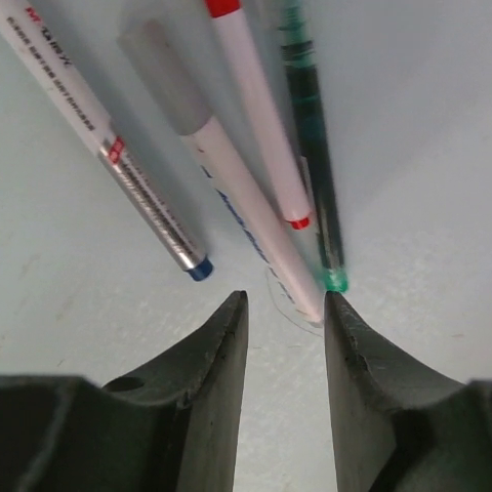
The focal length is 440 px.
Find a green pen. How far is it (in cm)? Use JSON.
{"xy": [297, 45], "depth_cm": 12.6}
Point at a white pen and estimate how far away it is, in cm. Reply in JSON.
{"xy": [158, 66], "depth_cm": 12.6}
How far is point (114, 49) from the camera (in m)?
0.122
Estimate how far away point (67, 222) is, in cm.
14.4
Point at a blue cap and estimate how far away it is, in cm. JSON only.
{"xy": [201, 271], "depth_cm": 15.4}
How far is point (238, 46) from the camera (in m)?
0.122
